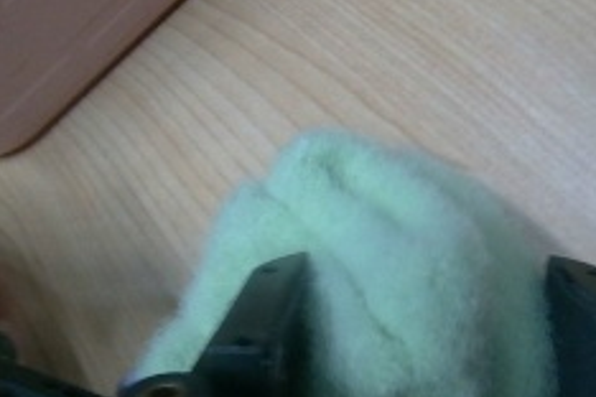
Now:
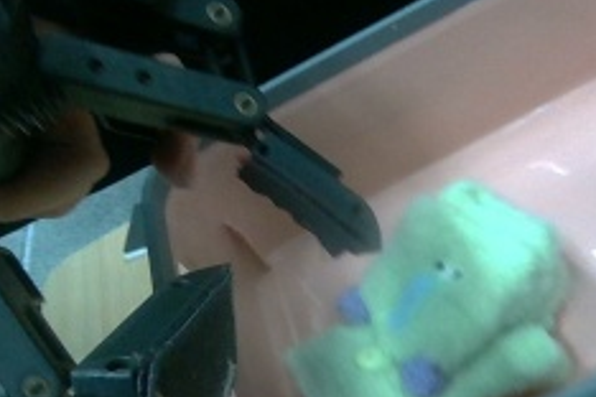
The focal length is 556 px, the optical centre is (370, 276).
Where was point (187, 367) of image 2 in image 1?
on the gripper
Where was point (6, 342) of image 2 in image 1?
moved
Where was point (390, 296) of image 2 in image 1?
out of view
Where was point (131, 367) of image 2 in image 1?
on the gripper
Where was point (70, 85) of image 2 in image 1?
out of view
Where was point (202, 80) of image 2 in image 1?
moved
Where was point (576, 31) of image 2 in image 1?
out of view
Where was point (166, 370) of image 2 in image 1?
on the gripper
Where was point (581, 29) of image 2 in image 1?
out of view
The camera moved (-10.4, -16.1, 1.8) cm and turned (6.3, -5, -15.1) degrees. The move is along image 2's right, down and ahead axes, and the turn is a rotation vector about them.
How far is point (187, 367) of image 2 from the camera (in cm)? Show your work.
Same point in image 1: it moves with the camera, so can't triangulate
Depth by eye: about 7.9 cm
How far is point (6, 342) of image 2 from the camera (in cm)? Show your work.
Same point in image 1: it moved, so can't triangulate
Depth by eye: about 11.1 cm
